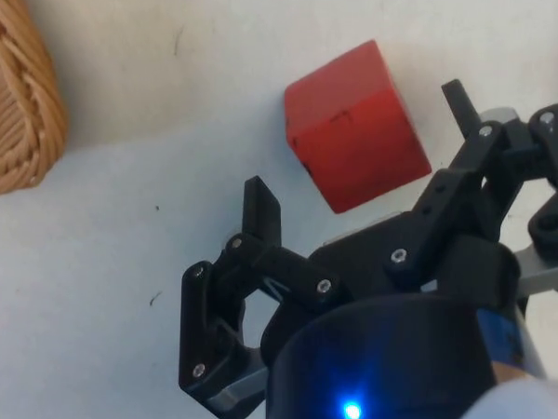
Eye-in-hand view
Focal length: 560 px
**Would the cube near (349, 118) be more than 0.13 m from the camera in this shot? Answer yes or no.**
yes

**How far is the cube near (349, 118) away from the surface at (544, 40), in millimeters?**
~109 mm

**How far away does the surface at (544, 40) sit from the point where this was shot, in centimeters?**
~26.5 cm

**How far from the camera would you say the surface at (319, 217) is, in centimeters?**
~32.8 cm

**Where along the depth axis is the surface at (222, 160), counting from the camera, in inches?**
~11.9 in

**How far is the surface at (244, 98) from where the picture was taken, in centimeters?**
~28.1 cm

